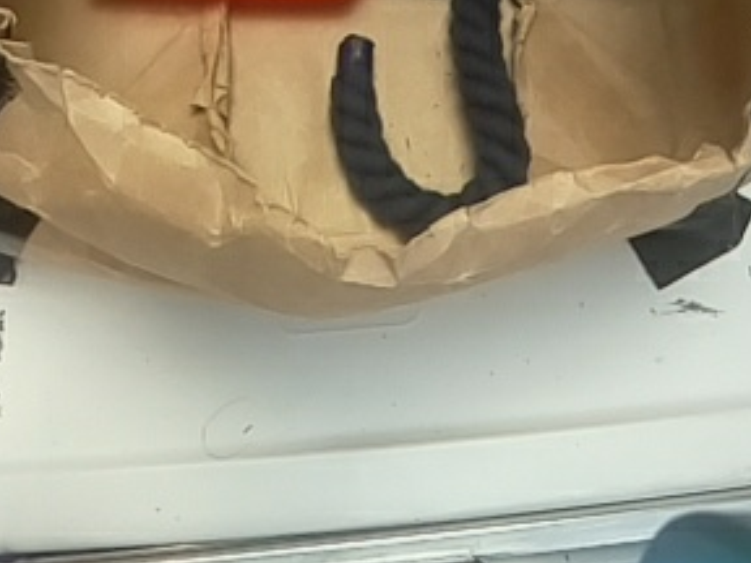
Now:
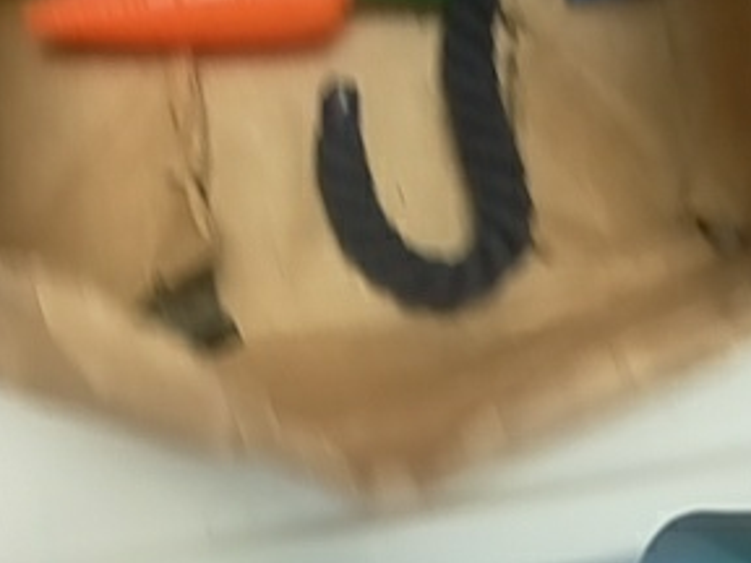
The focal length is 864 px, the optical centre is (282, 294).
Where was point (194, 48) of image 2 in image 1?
[227, 0]
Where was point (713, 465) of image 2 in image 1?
[700, 418]
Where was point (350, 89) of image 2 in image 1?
[366, 39]
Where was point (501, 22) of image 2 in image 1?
out of view
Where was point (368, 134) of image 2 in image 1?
[380, 83]
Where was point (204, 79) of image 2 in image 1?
[234, 29]
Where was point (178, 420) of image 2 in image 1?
[179, 216]
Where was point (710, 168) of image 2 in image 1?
[697, 128]
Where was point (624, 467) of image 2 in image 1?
[612, 414]
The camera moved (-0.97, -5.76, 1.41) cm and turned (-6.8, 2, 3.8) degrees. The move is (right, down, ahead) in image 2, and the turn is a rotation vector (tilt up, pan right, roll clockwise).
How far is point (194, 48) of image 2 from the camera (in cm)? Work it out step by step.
In image 1: (227, 0)
Lens distortion: small
Corrected for the turn = (227, 0) rotated by (6.8, -2, -3.8) degrees = (169, -115)
Disparity in y = -115 - 48 = -163 px
Pixels from centre = -115 - 294 = -409 px
Depth = (focal length * move down - pixels from centre * move ahead) / disparity = (864 * (-5.76) - (-409) * 1.41) / (-163) = (-4976.64 - (-576.69)) / (-163) = -4399.95 / (-163) = 27.0 cm
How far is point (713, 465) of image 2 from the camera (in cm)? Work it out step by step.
In image 1: (700, 418)
Lens distortion: too large to triangulate
Depth: about 27.6 cm
